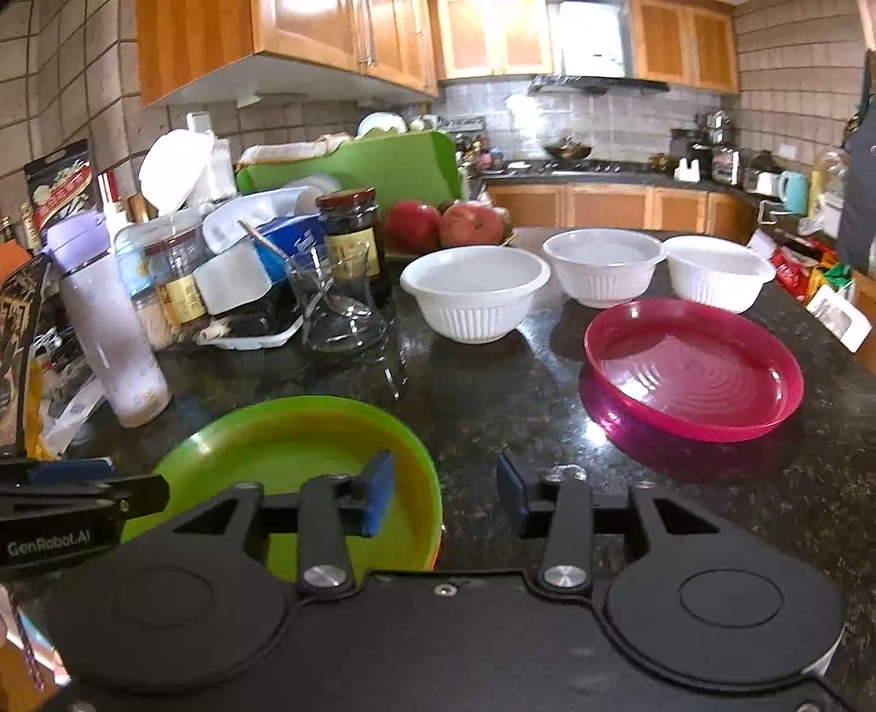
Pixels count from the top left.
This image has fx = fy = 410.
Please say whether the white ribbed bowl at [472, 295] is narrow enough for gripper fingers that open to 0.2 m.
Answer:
yes
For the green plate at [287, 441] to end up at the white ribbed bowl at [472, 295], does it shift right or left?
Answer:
right
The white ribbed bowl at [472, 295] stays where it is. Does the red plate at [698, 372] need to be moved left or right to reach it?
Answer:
left
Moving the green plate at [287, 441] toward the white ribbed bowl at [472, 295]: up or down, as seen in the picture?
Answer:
up
